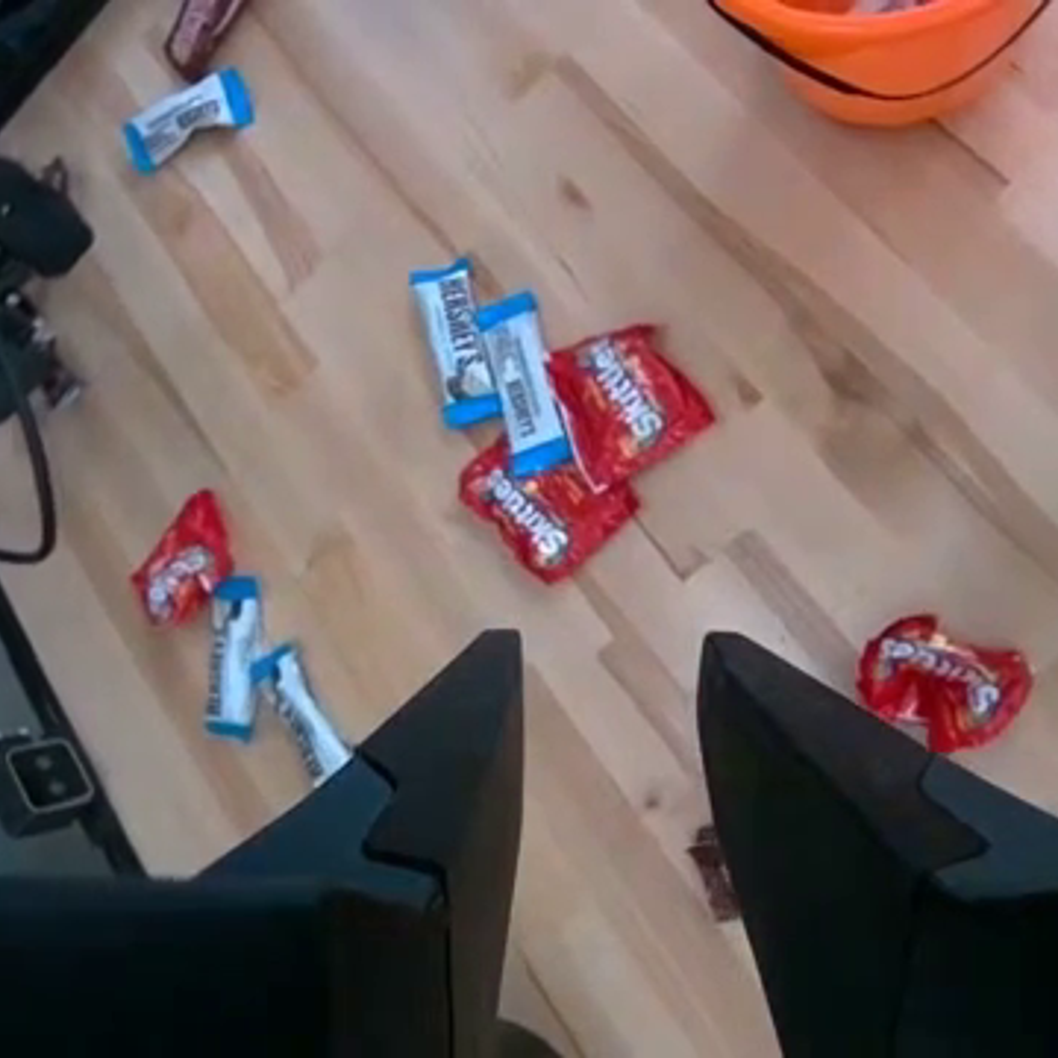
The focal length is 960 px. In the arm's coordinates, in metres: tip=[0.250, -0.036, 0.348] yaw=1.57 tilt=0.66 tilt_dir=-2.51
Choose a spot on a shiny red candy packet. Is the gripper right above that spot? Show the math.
Shiny red candy packet: at (950, 686)
Going straight down, the gripper lands at: (893, 672)
Gap right in the image ~ 0.022 m
Gap up in the image ~ -0.005 m
Image right, in the arm's axes = (cos(yaw), sin(yaw)) = (cos(1.57), sin(1.57)) = (0.001, 1.000)
Image up, in the arm's axes = (-sin(yaw), cos(yaw)) = (-1.000, 0.001)
Move = gap right * image right + gap up * image up = 0.022 * (0.001, 1.000) + (-0.005) * (-1.000, 0.001) = (0.005, 0.022) m
Goal = tip + move = (0.250, -0.036) + (0.005, 0.022) = (0.255, -0.014) m
Distance to move = sqrt(0.005**2 + 0.022**2) = 0.023 m
Lined up (within 0.02 m)? 0.023 >= 0.02, so no
